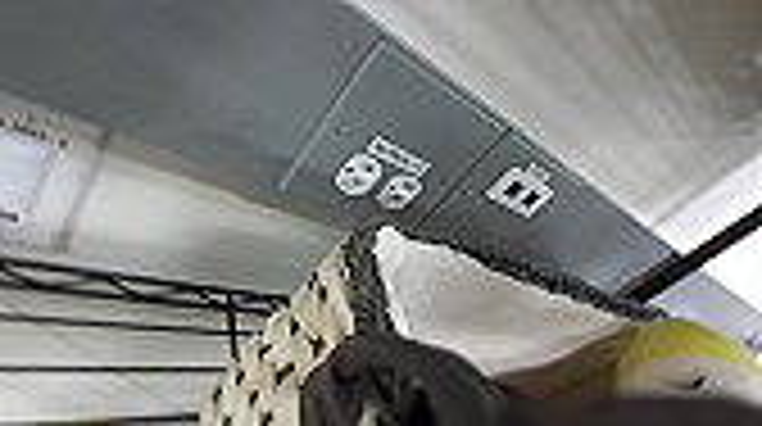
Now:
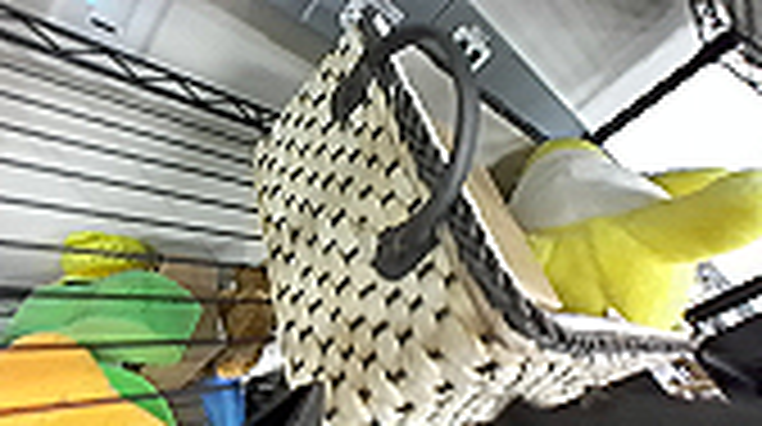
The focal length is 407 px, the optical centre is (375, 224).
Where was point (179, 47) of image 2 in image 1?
[116, 223]
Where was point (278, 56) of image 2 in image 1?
[259, 216]
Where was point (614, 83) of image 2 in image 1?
[707, 191]
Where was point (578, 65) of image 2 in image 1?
[661, 178]
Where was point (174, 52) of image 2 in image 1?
[110, 227]
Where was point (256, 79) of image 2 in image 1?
[231, 244]
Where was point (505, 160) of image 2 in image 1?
[588, 347]
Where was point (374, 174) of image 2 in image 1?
out of view
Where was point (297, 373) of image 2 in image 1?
out of view
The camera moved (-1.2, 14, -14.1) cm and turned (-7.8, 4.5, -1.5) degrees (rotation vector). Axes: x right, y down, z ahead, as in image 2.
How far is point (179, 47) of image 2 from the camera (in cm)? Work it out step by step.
In image 1: (116, 223)
Lens distortion: small
With the camera's turn undone = (116, 223) rotated by (7.8, -4.5, 1.5) degrees = (66, 158)
Disparity in x = 66 − 179 = -113 px
Pixels from centre = 66 − 375 = -309 px
Depth = (focal length × move right − pixels from centre × move ahead) ÷ disparity = (407 × (-1.2) − (-309) × (-14.1)) ÷ (-113) = (-488.4 − 4356.9) ÷ (-113) = -4845.3 ÷ (-113) = 42.9 cm
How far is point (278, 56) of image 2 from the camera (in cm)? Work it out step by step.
In image 1: (259, 216)
Lens distortion: small
With the camera's turn undone = (259, 216) rotated by (7.8, -4.5, 1.5) degrees = (223, 155)
Disparity in y = 155 − 56 = 99 px
Pixels from centre = 155 − 224 = -69 px
Depth = (focal length × move down − pixels from centre × move ahead) ÷ disparity = (407 × 14 − (-69) × (-14.1)) ÷ 99 = (5698 − 972.9) ÷ 99 = 4725.1 ÷ 99 = 47.7 cm
